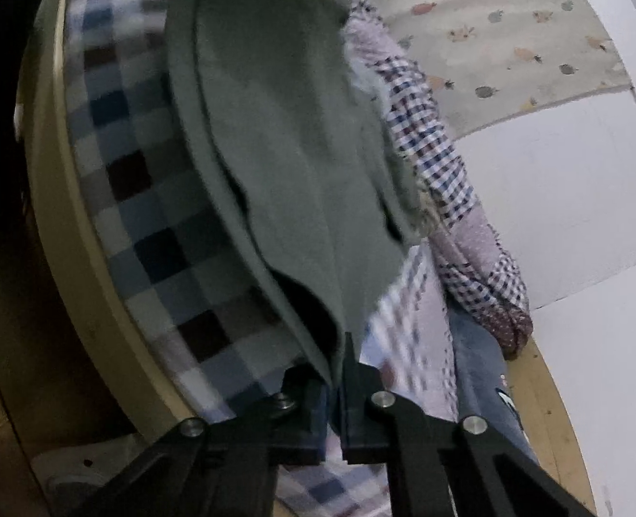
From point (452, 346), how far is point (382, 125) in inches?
29.72

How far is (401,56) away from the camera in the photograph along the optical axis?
879mm

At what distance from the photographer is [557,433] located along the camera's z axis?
1.990 ft

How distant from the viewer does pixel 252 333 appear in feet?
0.51

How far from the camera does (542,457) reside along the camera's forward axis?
1.845ft

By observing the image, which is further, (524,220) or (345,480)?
(524,220)

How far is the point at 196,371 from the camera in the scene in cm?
13.8

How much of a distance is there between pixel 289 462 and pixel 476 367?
918 mm

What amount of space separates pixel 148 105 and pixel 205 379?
0.523 ft

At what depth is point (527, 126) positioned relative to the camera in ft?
3.73

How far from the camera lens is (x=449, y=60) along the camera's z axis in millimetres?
1170

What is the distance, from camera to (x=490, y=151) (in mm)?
1255

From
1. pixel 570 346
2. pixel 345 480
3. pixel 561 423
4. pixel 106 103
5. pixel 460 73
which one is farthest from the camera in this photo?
pixel 460 73

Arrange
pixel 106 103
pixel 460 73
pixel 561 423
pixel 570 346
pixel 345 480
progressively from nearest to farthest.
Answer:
pixel 106 103, pixel 345 480, pixel 561 423, pixel 570 346, pixel 460 73

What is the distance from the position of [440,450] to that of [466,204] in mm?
1065

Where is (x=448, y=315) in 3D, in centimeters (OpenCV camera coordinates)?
(52.8, 23.1, 109.8)

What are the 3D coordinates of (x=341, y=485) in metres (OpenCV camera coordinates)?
(0.015, 0.166, 0.170)

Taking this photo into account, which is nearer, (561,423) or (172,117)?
(172,117)

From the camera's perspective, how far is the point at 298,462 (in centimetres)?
6.5

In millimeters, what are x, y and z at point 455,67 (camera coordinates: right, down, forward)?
(698, -997, 1176)

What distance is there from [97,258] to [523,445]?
0.78m

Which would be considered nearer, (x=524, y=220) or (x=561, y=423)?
(x=561, y=423)
